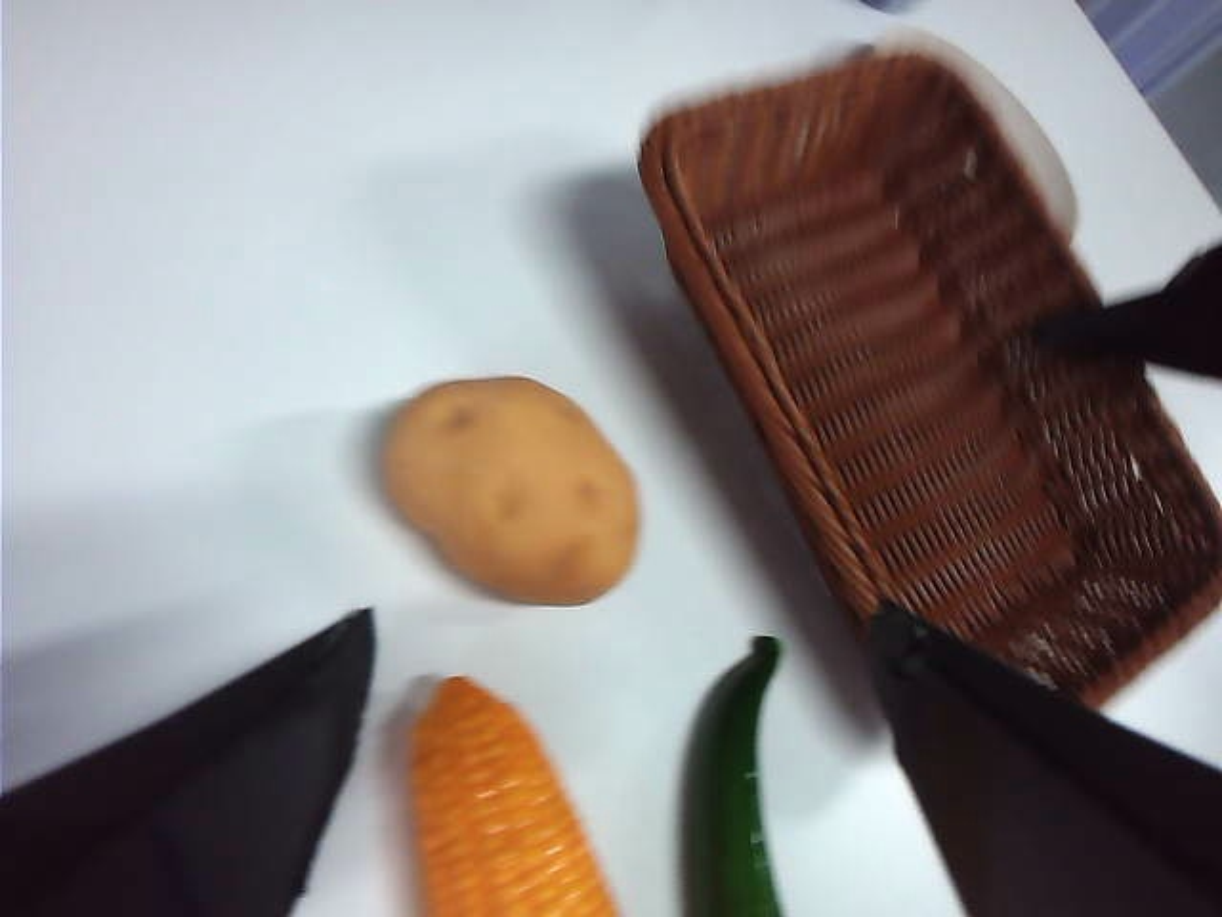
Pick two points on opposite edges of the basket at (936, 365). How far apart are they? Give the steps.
Real size ≈ 27.9 cm
Edges: (771, 83), (1109, 695)
Size in the image = √((1109 - 771)² + (695 - 83)²) = 699 px
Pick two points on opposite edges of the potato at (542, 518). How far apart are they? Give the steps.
Real size ≈ 8.8 cm
Edges: (422, 392), (611, 589)
Size in the image = √((611 - 422)² + (589 - 392)²) = 273 px
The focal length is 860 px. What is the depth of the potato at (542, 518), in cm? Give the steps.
Distance = focal length × real size / size in the image = 860 × 8.8 / 273 = 27.7 cm
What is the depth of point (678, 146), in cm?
34.8
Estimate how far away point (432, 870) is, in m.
0.227
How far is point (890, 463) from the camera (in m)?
0.391
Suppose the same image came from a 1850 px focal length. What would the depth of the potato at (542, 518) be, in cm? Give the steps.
Distance = focal length × real size / size in the image = 1850 × 8.8 / 273 = 59.6 cm
